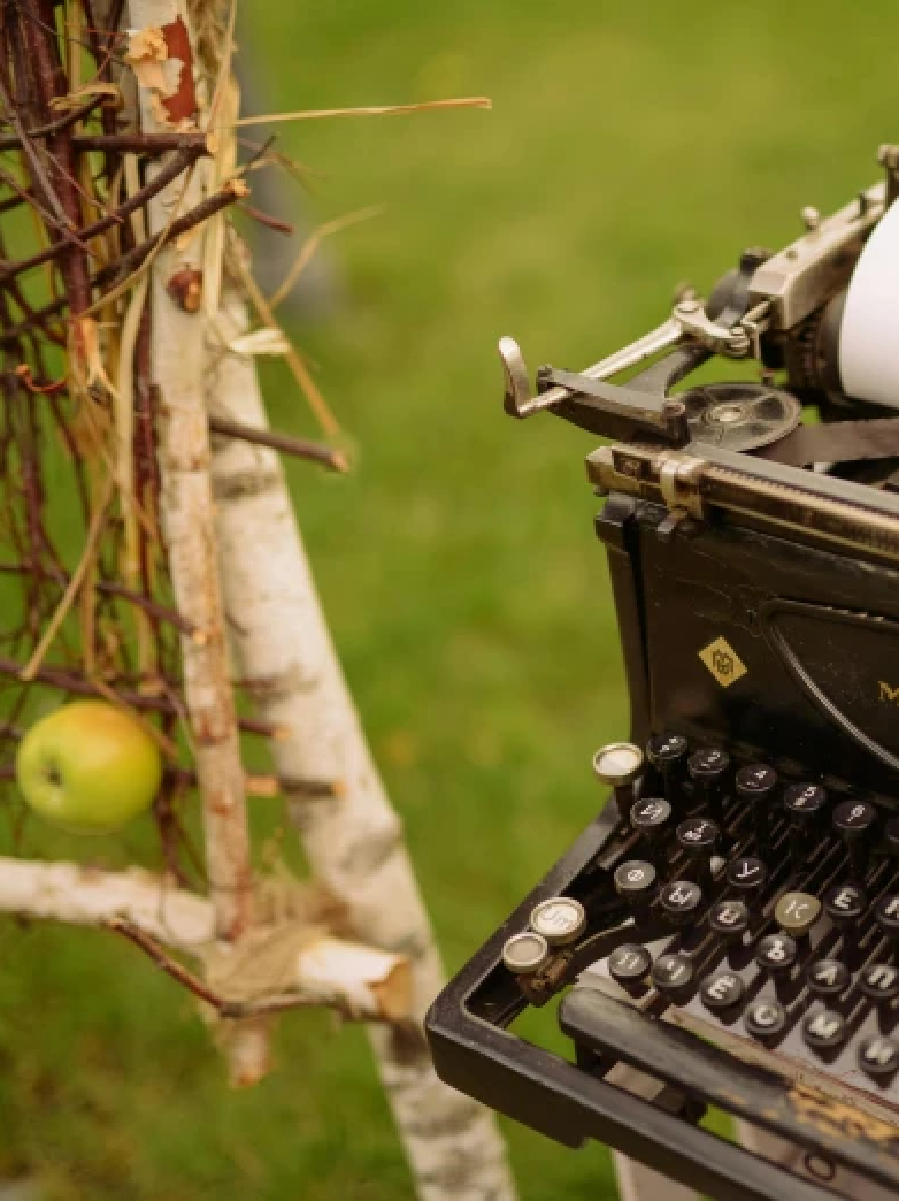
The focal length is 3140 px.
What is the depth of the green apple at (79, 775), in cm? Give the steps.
Edge pixels: (14, 767), (163, 767)
Physical size: about 5.2 cm
Size in the image = 163 - 14 = 149 px
Depth = focal length * physical size / size in the image = 3140 * 5.2 / 149 = 109.6 cm
